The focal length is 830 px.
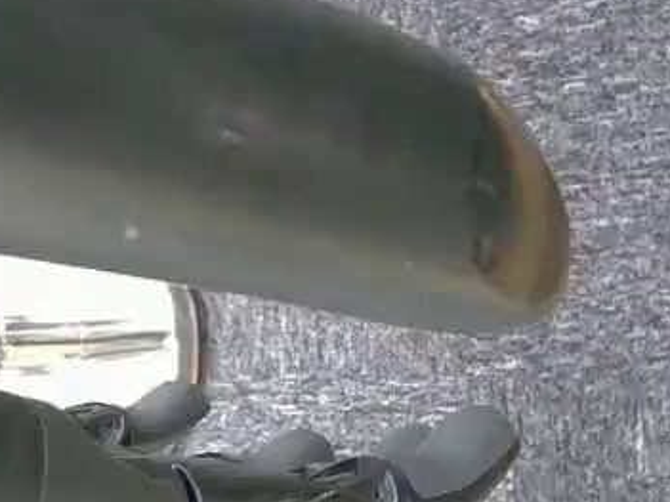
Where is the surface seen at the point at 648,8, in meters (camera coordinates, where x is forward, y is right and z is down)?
(0.591, 0.220, -0.172)

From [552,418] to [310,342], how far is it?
0.222 m

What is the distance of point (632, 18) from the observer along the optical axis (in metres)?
0.596

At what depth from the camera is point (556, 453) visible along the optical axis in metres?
0.622

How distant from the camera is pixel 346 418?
719mm

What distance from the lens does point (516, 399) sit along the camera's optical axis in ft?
2.096

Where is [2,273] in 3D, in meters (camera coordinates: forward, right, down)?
(0.945, -0.388, 0.027)

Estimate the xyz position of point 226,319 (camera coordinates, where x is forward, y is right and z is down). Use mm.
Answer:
(792, -106, 66)

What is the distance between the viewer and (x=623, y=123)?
1.967 feet

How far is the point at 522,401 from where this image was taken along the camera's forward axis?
0.637 m

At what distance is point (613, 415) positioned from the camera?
600 millimetres

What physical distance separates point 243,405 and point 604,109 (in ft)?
1.357

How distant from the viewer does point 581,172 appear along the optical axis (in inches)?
24.21

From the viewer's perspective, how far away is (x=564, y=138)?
0.623m
